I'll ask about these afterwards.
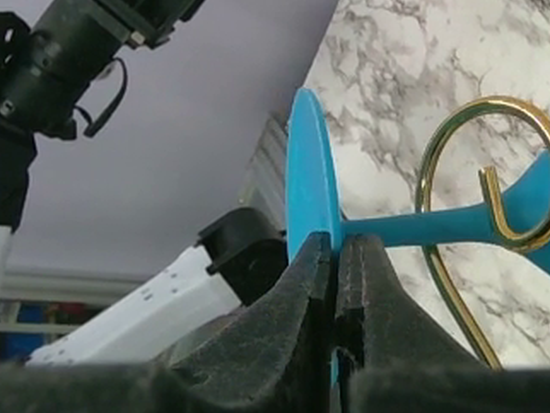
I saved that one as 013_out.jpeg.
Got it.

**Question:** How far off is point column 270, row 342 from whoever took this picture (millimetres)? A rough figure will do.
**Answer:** 88

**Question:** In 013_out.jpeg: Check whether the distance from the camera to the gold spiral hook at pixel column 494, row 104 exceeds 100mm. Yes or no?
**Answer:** yes

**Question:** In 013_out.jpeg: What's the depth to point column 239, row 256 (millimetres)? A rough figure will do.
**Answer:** 634

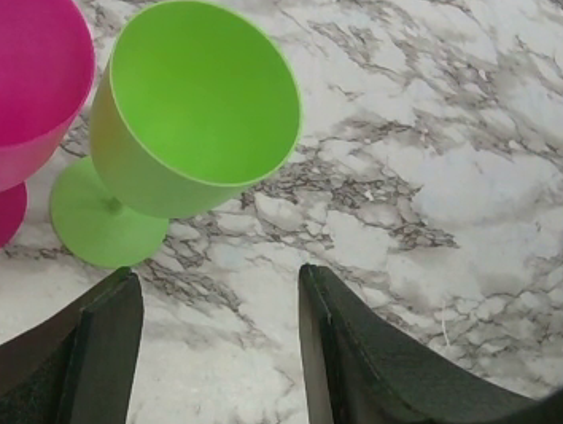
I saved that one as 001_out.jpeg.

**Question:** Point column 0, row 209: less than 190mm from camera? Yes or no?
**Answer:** no

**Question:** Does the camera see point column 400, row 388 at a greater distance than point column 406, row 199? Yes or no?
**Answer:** no

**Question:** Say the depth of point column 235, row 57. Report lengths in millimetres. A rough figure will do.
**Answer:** 282

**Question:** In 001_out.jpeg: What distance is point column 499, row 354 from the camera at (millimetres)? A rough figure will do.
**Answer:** 503

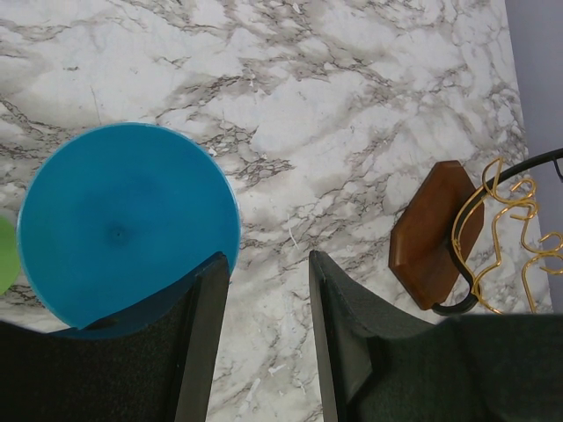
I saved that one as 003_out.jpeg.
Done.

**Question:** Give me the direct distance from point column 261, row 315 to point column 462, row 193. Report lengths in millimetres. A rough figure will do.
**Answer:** 356

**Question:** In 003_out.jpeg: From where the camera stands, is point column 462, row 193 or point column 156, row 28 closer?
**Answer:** point column 156, row 28

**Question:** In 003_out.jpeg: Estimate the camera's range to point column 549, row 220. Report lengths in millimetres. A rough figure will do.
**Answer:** 670

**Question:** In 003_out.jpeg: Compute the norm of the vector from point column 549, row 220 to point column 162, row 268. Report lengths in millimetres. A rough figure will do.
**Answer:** 761

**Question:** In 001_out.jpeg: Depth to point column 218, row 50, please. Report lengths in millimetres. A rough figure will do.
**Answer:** 281

